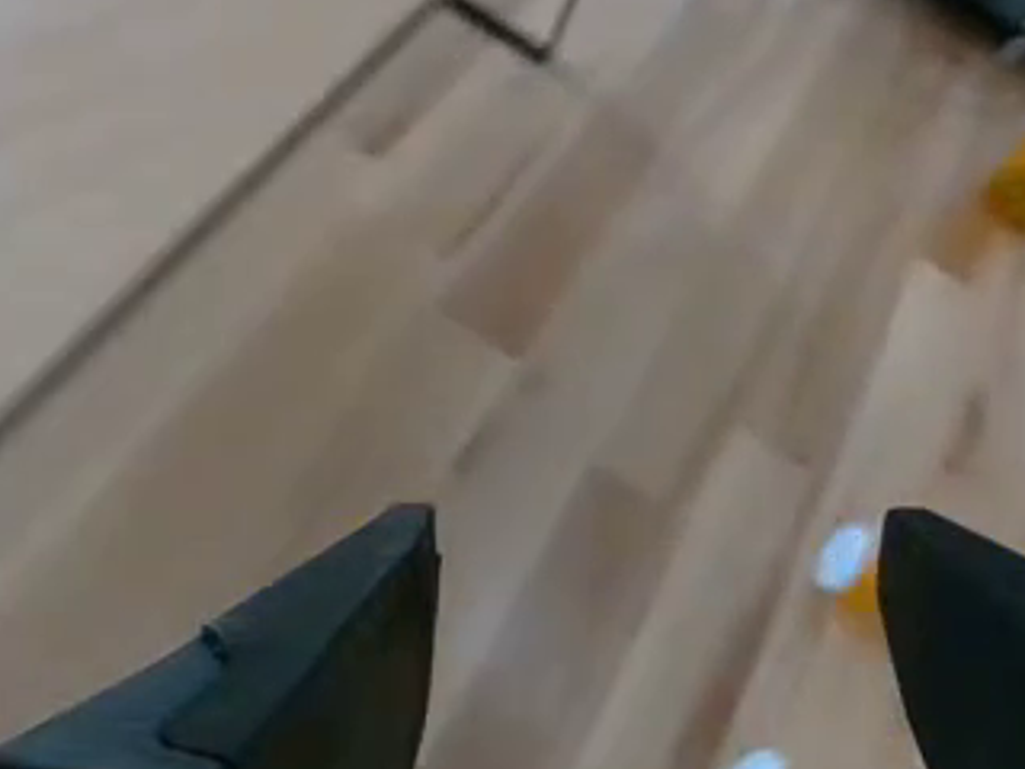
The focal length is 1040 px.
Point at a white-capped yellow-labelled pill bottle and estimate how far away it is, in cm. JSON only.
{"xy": [847, 562], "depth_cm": 40.4}
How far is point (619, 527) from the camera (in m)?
0.387
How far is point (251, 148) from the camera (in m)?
0.234
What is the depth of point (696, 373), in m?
0.432
